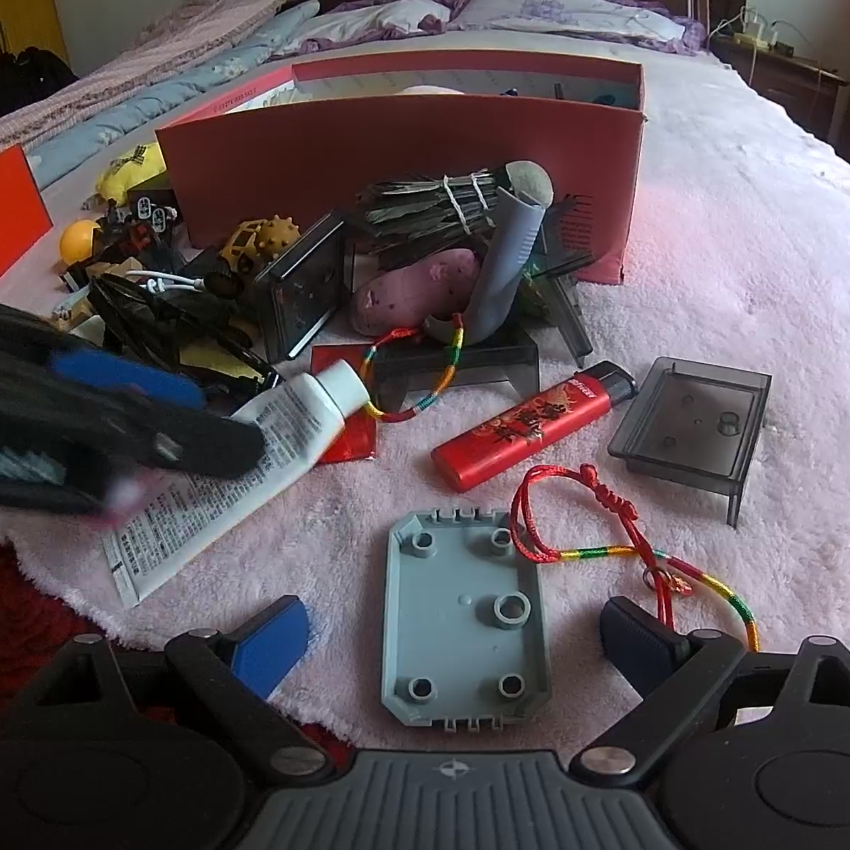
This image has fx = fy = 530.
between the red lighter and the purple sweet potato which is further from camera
The purple sweet potato
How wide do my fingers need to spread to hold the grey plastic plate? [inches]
~1.8 inches
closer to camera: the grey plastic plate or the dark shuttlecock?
The grey plastic plate
